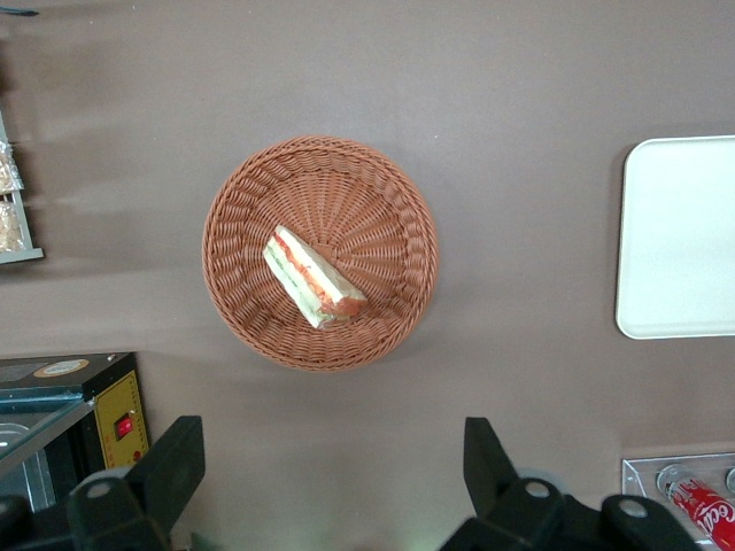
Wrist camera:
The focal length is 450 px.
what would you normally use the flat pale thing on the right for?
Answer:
carrying or serving things
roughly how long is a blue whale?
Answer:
a blue whale can grow to about 30 metres long.
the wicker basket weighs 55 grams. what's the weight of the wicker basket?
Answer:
55 grams
What is the Euclidean distance between the cream tray seen at (678, 235) and the round reddish-brown wicker basket seen at (391, 184)? Roughly is fine. Spell it out.
Answer:
thirty-nine centimetres
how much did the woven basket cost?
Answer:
i can't tell the basket's price from a photo.
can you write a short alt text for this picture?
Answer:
a robot gripper hovers over a grey surface with a sandwich in a round wicker basket, a pale tray and a few other items around it.
